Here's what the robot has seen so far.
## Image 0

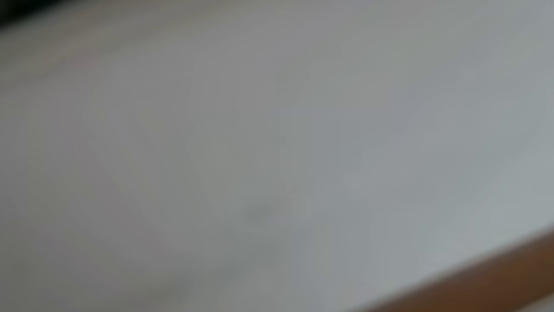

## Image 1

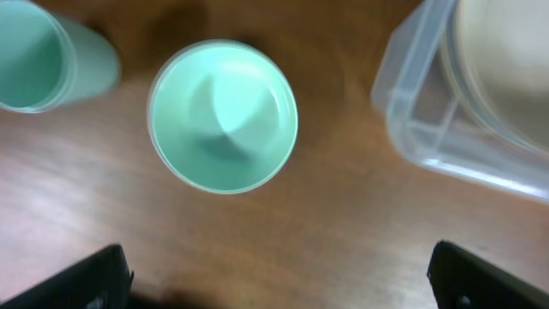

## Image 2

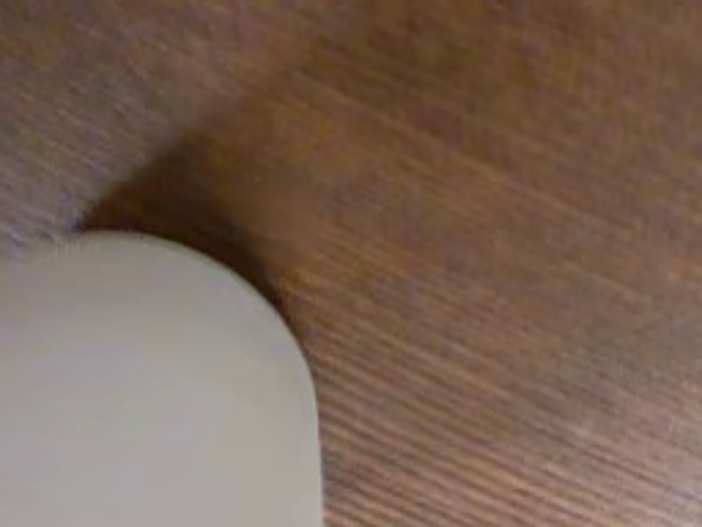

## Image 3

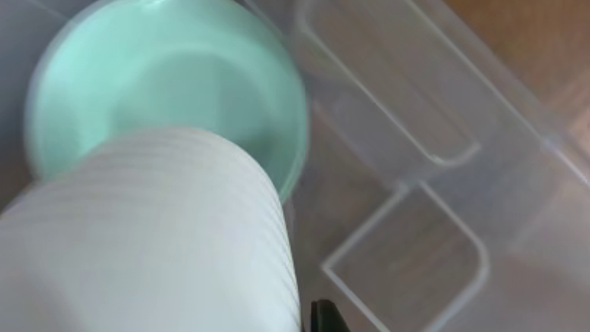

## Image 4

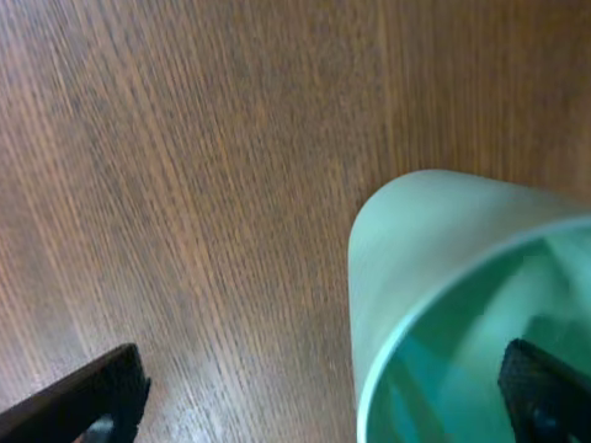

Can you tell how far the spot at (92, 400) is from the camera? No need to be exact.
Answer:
78 mm
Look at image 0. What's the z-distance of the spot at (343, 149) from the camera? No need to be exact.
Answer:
552 mm
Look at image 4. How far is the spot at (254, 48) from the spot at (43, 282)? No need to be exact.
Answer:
114 mm
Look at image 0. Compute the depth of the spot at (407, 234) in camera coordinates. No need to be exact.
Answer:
601 mm
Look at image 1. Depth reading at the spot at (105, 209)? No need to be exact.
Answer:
326 mm
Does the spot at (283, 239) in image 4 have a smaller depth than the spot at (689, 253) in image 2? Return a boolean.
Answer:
false
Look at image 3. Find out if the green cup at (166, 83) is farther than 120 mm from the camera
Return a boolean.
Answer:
true
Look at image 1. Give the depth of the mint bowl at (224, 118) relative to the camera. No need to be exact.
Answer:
295 mm
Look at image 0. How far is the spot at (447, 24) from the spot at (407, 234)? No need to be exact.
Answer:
221 mm
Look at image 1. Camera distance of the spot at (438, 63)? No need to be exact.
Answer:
271 mm
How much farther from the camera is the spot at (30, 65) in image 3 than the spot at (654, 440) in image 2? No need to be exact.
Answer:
145 mm
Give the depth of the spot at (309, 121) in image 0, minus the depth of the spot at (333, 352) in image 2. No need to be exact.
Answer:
394 mm
